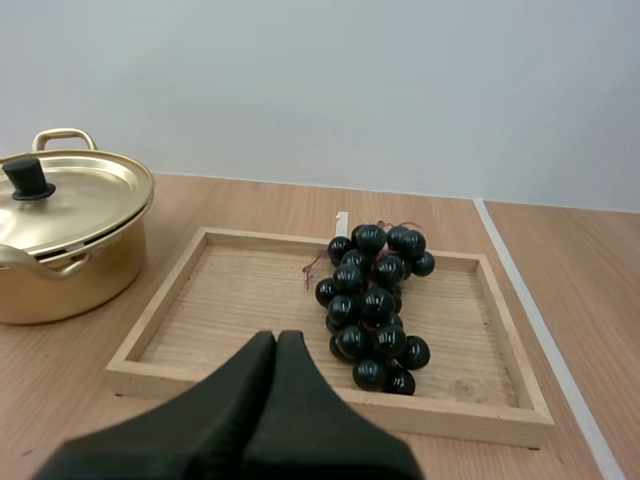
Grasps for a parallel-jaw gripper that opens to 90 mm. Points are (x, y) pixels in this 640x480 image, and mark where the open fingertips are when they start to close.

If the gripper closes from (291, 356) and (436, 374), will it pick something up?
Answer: No

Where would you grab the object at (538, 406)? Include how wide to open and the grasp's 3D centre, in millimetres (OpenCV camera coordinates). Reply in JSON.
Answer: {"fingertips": [[318, 286], [416, 296]], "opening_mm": 69, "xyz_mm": [30, 34, 273]}

